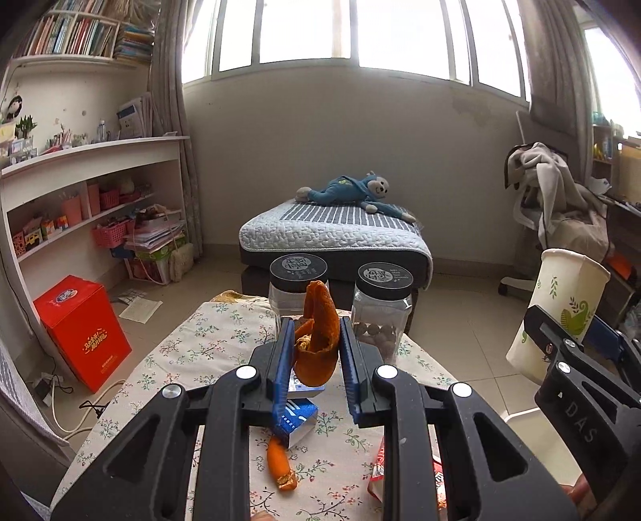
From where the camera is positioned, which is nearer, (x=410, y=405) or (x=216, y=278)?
(x=410, y=405)

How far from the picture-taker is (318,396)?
1.137ft

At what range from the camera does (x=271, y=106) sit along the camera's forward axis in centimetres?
102.7

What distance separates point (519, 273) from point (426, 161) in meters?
0.894

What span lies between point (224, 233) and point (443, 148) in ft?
4.185

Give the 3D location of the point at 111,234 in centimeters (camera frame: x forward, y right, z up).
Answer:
(90.8, -100.7, 15.4)

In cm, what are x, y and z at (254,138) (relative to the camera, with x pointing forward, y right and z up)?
(110.8, -31.0, 64.2)

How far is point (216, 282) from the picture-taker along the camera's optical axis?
3.813 ft

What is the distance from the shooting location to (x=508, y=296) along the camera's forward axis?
1.018 meters

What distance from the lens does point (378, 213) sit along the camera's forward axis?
83.9cm

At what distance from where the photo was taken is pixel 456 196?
3.588 feet

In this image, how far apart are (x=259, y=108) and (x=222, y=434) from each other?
1316 millimetres

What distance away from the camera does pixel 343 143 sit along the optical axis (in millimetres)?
1074

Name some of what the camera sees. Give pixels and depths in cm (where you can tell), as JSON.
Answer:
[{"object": "plush monkey", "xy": [353, 192], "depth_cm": 91.2}, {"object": "red box", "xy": [82, 329]}, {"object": "curled orange peel", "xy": [317, 341], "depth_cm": 10.1}, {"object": "floral-cloth table", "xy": [180, 353], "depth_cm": 40.5}, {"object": "small blue box", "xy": [299, 417], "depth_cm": 27.5}]

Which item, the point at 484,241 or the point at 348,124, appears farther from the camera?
the point at 484,241

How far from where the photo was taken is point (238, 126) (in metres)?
1.087

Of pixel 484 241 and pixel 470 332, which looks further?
pixel 484 241

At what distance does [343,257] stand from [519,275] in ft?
4.103
